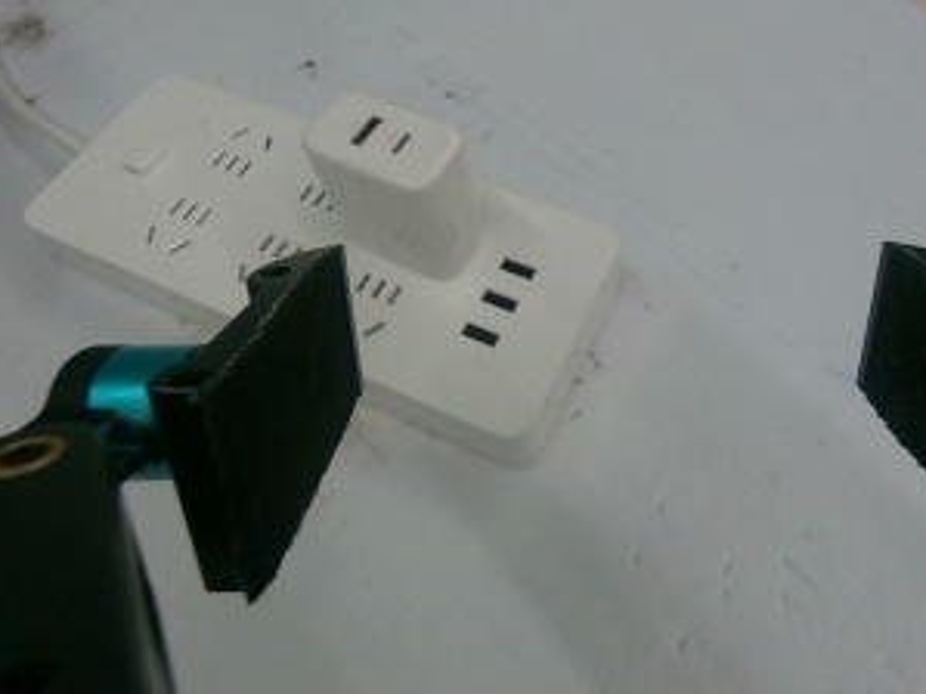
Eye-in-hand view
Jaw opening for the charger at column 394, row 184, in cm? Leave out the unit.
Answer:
6.0
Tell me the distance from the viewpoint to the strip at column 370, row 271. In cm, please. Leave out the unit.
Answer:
23.6
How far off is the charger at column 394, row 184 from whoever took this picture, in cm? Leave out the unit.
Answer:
19.4
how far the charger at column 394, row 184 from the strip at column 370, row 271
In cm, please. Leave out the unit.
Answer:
5.1
